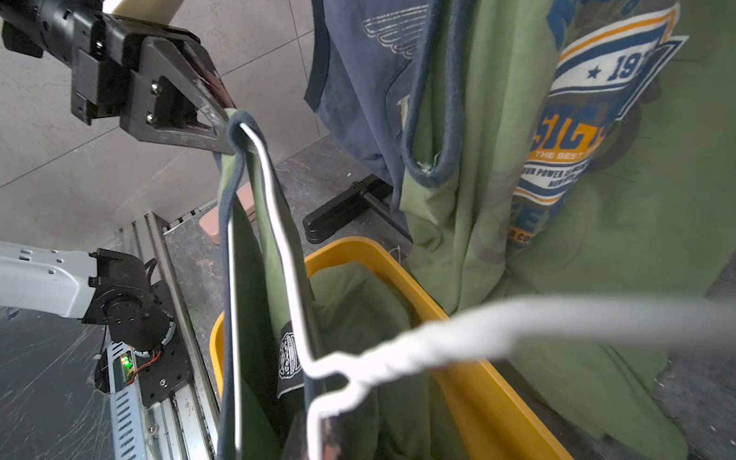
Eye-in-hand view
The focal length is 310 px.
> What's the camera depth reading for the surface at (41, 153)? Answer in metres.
0.47 m
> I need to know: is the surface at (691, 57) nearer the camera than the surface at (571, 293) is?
yes
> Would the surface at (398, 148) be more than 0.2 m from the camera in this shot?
yes
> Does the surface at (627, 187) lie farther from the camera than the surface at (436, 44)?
yes
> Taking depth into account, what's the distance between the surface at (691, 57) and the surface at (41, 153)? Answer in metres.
0.83 m
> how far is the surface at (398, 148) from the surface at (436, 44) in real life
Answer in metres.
0.13 m
